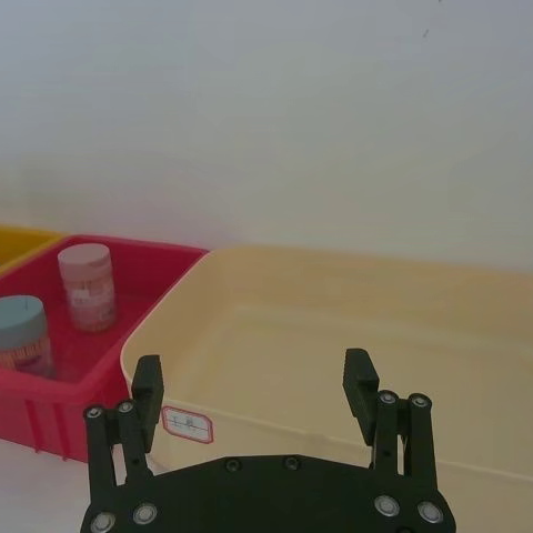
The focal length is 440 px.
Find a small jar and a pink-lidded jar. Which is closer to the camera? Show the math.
Small jar: pixel (10, 322), depth ~ 31.3 cm
Pink-lidded jar: pixel (84, 263), depth ~ 41.3 cm
Comparison: 31.3 < 41.3
Closer to the camera: small jar
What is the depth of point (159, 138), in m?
0.46
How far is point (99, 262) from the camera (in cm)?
42.0
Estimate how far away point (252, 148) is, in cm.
43.3
